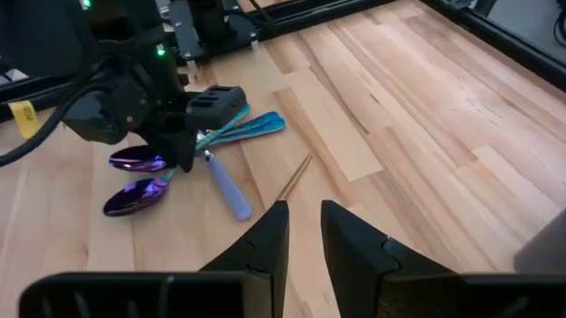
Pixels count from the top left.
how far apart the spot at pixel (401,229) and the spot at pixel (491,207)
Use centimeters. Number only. 9.0
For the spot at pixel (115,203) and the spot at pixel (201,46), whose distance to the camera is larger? spot at pixel (201,46)
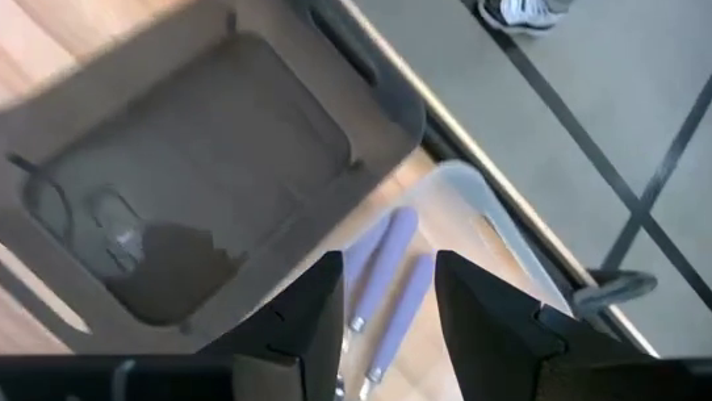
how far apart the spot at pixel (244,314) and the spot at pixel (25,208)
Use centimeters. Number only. 13.3
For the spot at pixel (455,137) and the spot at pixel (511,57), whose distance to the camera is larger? spot at pixel (511,57)
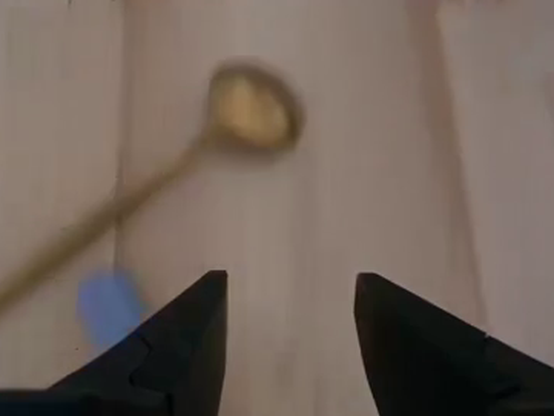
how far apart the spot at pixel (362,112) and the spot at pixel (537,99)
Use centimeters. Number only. 8.5
